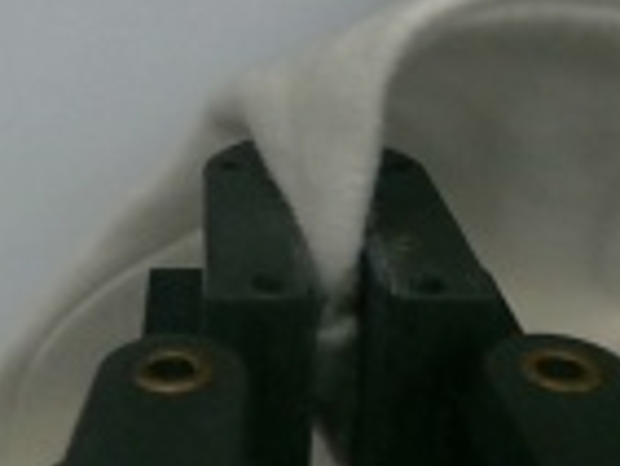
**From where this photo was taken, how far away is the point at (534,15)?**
9.7 cm

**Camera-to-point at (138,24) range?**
31.1 cm

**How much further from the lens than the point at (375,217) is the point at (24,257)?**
16.2 cm

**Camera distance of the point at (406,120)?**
11.1 cm

